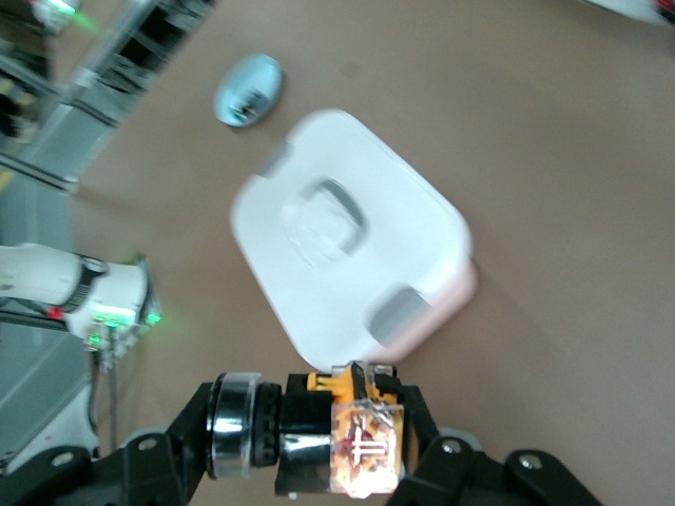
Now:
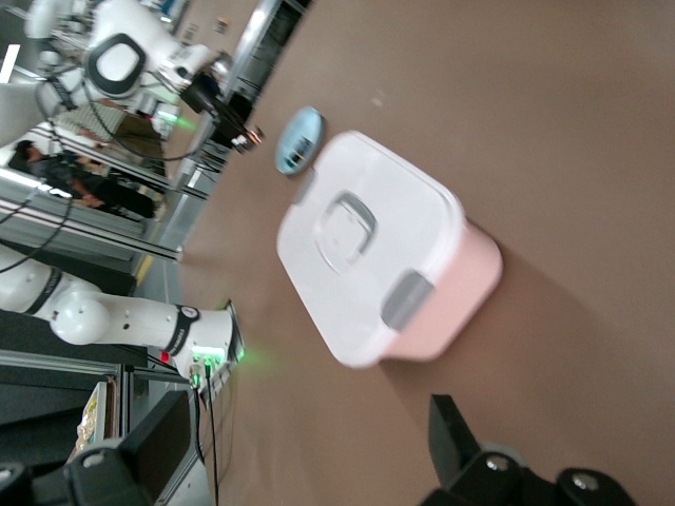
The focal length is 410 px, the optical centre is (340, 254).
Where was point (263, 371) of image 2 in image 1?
[182, 341]
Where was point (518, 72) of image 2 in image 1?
[508, 88]
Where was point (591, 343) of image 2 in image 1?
[543, 367]
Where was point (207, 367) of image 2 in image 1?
[110, 328]
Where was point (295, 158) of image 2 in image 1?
[243, 110]
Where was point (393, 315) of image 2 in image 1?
[380, 328]
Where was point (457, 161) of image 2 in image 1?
[433, 163]
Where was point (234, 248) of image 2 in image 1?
[152, 195]
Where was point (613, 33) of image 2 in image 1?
[604, 79]
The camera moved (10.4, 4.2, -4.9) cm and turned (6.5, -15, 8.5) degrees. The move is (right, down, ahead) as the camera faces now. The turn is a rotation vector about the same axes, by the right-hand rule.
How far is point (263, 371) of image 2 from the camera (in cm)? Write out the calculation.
In image 1: (182, 341)
Lens distortion: small
Without the rotation = (182, 341) rotated by (-6.5, 15, -8.5) degrees = (310, 399)
Parallax in x = 310 - 263 = 47 px
Pixels from centre = 310 - 340 = -30 px
Depth = (focal length * move right - pixels from centre * move ahead) / parallax = (410 * 10.4 - (-30) * (-4.9)) / 47 = (4264 - 147) / 47 = 4117 / 47 = 87.6 cm
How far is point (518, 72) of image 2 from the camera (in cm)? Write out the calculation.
In image 1: (508, 88)
Lens distortion: small
Without the rotation = (508, 88) rotated by (-6.5, 15, -8.5) degrees = (612, 87)
Parallax in x = 612 - 518 = 94 px
Pixels from centre = 612 - 340 = 272 px
Depth = (focal length * move right - pixels from centre * move ahead) / parallax = (410 * 10.4 - 272 * (-4.9)) / 94 = (4264 - (-1332.8)) / 94 = 5596.8 / 94 = 59.5 cm
